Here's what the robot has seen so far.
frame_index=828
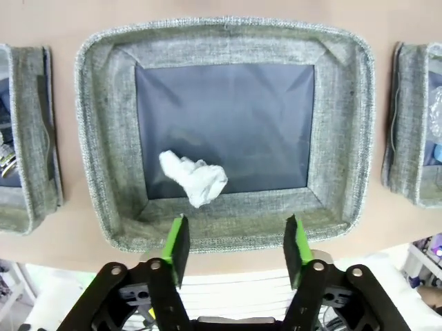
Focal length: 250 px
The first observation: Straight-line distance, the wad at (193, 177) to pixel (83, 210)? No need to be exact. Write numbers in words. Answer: one hundred fifty-eight millimetres
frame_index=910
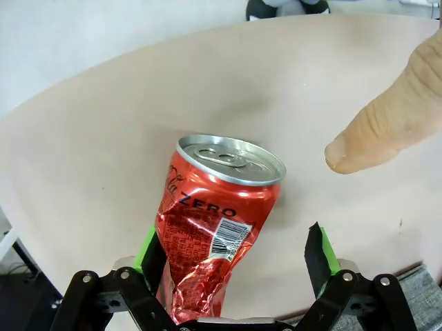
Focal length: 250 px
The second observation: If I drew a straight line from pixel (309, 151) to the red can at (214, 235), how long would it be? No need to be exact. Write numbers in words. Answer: eighty-nine millimetres
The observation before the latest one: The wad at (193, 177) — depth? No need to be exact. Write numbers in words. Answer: two hundred seventy-five millimetres
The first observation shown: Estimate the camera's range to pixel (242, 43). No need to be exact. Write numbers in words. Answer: two hundred forty-six millimetres
